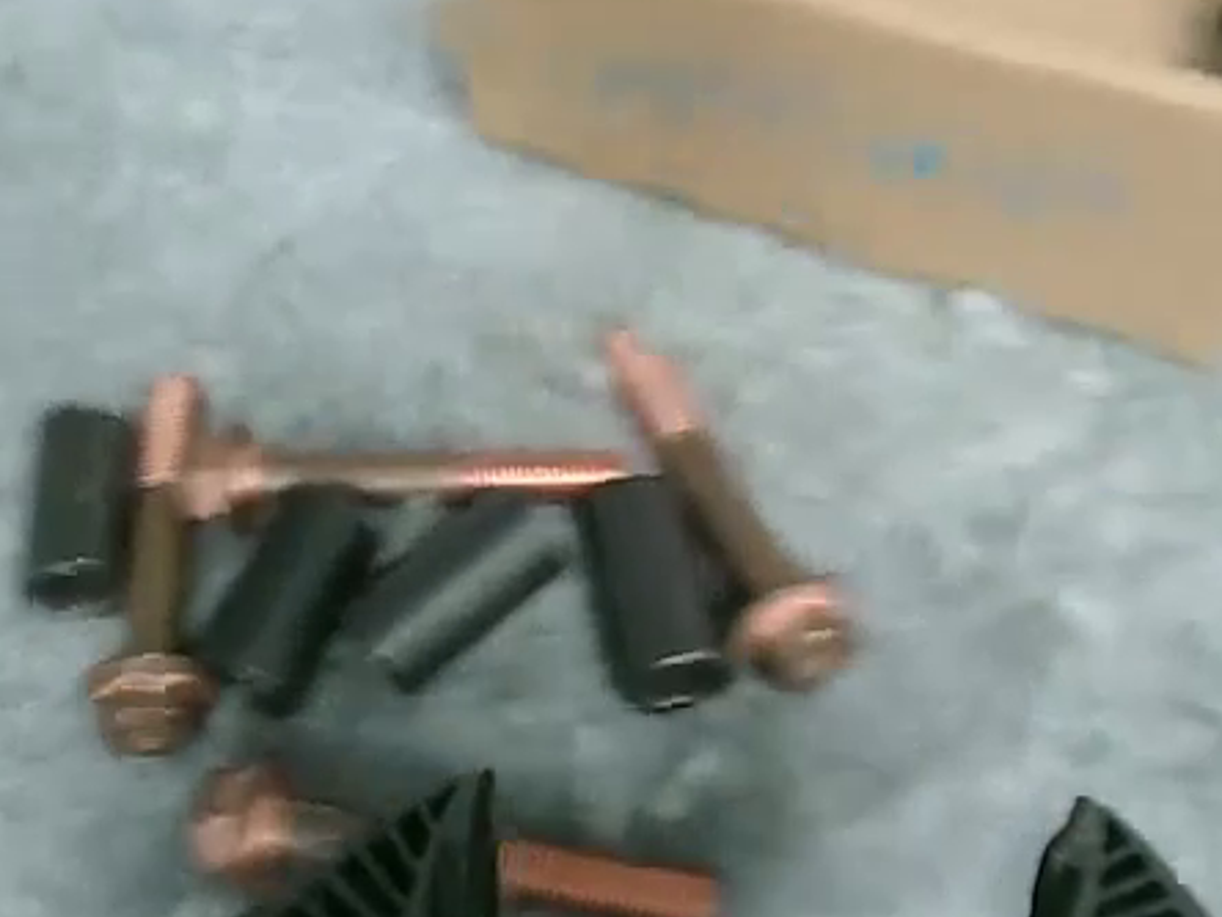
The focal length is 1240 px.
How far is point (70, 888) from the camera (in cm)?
18.5
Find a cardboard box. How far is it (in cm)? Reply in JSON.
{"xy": [956, 100], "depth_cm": 19.5}
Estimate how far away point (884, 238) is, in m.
0.226
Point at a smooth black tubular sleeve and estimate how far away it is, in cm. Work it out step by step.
Position in the image: (645, 568)
Edges: (619, 483), (677, 707)
Apparent size = sqrt((677 - 619)**2 + (707 - 483)**2) = 231 px
Physical size ~ 3.8 cm
Depth = focal length * physical size / apparent size = 1240 * 3.8 / 231 = 20.4 cm
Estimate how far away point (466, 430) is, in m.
0.219
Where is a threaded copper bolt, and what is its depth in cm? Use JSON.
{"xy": [251, 830], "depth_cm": 17.6}
